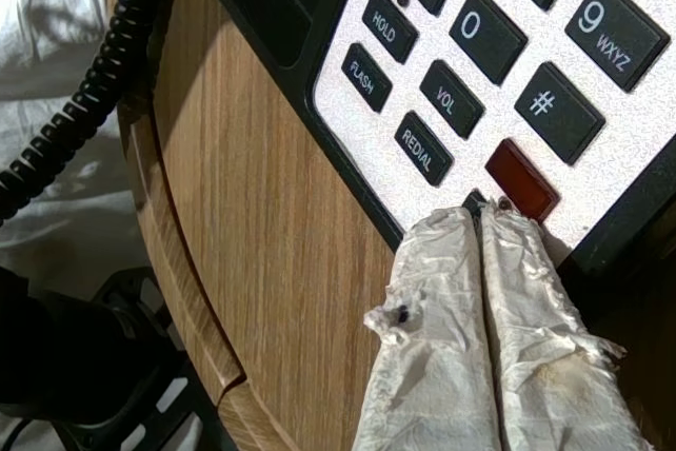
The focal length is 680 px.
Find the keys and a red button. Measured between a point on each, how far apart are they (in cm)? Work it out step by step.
Keys: at (489, 38), depth ≈ 12.9 cm
Red button: at (521, 180), depth ≈ 12.9 cm
Difference across the image ≈ 2.8 cm
Depth difference = 12.9 - 12.9 = 0.0 cm
Total distance = √(difference across the image² + depth difference²) = √(2.8² + 0.0²) = 2.8 cm
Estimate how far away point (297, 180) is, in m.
0.215
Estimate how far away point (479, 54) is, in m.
0.131
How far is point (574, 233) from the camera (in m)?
0.122
